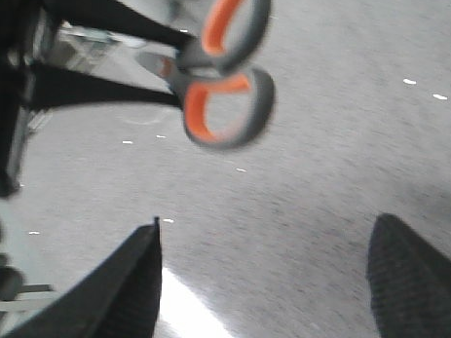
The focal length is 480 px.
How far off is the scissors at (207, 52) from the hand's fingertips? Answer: ~5.4 inches.
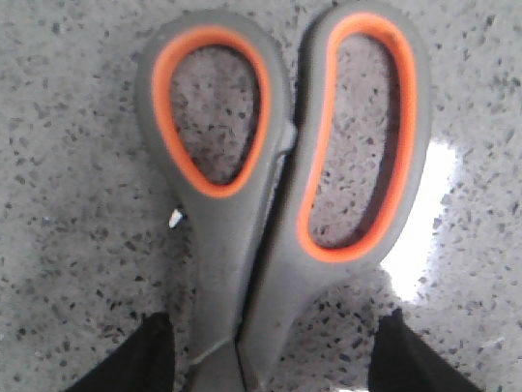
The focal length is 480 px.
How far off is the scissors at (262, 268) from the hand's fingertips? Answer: ~0.8 inches.
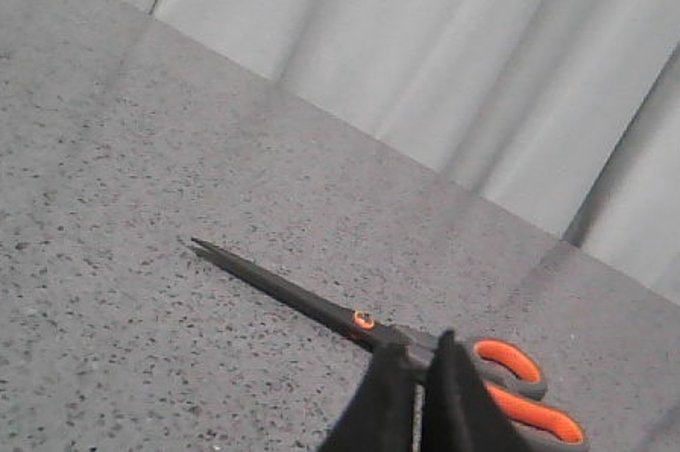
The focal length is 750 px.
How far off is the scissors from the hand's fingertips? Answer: ~10.1 inches.
